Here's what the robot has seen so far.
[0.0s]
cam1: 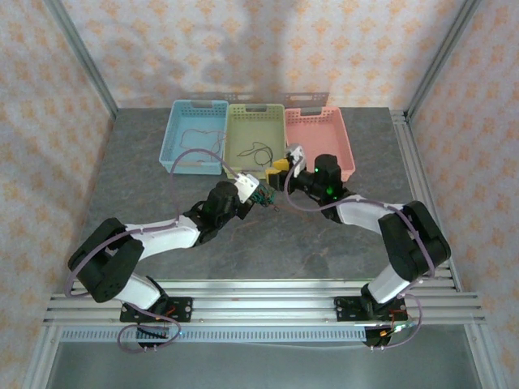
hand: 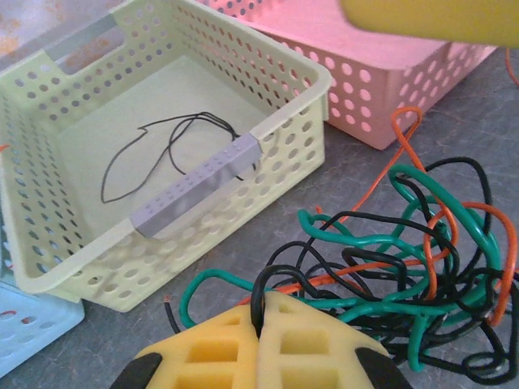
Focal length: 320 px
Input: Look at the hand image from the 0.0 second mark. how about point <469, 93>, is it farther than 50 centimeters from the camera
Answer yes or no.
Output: No.
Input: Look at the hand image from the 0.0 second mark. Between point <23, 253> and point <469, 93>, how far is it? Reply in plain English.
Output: My estimate is 34.1 centimeters.
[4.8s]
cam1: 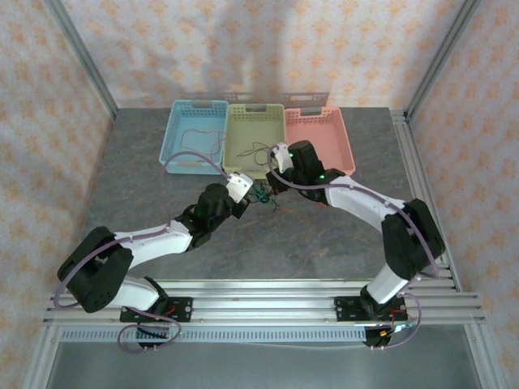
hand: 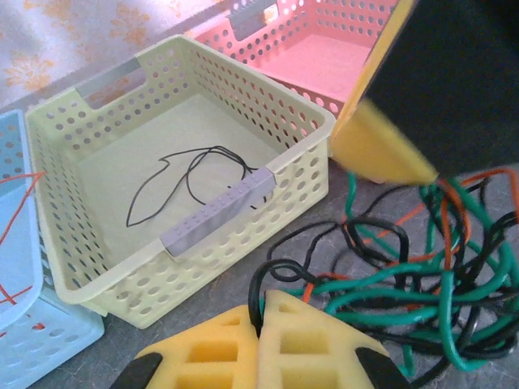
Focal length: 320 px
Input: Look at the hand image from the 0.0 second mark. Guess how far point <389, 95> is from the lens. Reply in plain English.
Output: Point <389, 95> sits about 20.2 centimeters away.
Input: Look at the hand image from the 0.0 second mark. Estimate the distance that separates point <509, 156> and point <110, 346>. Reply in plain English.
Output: roughly 30.7 centimeters
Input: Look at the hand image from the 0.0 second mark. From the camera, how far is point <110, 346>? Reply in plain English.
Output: The camera is 21.6 centimeters from point <110, 346>.
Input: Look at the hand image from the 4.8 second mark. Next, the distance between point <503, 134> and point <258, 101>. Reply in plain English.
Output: Looks like 25.4 centimeters.
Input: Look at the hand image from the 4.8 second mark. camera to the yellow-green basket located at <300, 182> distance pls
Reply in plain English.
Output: I'd estimate 24.4 centimeters.
